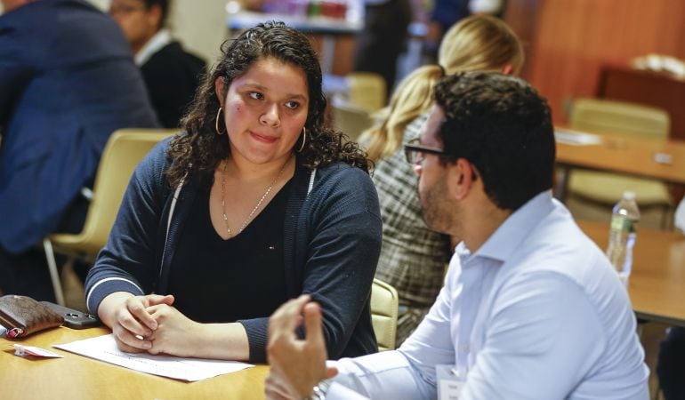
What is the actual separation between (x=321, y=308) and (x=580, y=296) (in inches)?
42.3

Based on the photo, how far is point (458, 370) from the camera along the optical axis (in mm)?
3200

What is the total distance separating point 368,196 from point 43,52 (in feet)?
10.1

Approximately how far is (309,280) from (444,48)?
2295mm

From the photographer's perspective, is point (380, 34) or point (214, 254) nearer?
point (214, 254)

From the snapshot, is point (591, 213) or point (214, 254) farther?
point (591, 213)

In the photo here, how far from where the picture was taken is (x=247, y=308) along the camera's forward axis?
4.08 m

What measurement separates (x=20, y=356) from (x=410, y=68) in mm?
17092

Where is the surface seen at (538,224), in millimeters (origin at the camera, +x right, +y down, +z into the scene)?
(341, 43, 2999)

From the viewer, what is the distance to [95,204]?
6.61 metres

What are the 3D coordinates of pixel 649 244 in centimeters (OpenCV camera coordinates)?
(109, 16, 614)

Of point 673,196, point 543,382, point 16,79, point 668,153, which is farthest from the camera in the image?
point 673,196

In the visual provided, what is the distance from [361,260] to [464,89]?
1013 mm

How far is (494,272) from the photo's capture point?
305 centimetres

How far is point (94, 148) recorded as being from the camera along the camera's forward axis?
6917mm

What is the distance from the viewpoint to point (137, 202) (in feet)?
13.7

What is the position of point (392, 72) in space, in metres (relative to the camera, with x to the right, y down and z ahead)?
(0.49, -1.24, 16.71)

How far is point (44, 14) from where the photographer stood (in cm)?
677

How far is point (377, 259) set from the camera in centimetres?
397

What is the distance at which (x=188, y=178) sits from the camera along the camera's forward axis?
4167mm

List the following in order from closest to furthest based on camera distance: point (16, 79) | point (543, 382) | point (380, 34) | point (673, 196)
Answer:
point (543, 382) < point (16, 79) < point (673, 196) < point (380, 34)

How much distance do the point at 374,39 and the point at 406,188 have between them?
11.0 meters
